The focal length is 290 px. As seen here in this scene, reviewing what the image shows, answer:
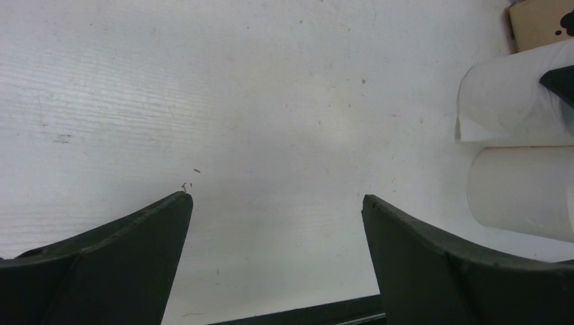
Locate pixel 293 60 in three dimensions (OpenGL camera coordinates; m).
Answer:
(0.007, 0.094, -0.260)

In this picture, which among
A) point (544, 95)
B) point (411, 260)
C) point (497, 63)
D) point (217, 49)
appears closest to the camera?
point (411, 260)

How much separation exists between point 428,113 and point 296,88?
7.01 inches

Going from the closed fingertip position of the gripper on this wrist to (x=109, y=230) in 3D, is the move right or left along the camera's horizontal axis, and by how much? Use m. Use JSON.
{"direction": "left", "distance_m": 0.051}

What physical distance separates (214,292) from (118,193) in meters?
0.106

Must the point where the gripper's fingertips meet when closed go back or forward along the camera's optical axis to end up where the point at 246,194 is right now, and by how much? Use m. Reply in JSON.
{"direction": "forward", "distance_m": 0.094}

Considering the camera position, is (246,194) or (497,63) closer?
(246,194)

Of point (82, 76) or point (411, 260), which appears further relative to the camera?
point (82, 76)

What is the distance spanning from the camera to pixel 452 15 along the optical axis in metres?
0.358

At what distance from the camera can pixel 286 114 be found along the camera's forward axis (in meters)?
0.259

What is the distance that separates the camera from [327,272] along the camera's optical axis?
0.927ft

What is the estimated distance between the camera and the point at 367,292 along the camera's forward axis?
307mm

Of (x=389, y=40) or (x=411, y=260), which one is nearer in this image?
(x=411, y=260)

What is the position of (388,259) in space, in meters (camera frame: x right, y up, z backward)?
(0.039, -0.035, -0.111)

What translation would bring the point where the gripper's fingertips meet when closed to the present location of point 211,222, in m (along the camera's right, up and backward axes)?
(-0.053, -0.027, -0.082)

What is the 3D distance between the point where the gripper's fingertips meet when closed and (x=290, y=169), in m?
0.114

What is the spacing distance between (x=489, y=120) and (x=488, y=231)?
0.161 metres

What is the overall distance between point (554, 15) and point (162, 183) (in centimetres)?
47.9

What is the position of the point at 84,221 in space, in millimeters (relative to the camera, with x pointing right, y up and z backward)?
(-134, -37, -193)

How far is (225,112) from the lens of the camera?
0.768ft

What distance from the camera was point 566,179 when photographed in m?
0.289

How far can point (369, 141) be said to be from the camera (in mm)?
302

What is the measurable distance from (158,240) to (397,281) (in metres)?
0.090

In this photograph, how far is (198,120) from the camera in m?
0.225

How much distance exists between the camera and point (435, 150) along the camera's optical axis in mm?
349

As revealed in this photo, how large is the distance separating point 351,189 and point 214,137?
5.71 inches

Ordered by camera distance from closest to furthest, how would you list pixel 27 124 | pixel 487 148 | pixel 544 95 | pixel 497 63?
pixel 27 124 → pixel 544 95 → pixel 497 63 → pixel 487 148
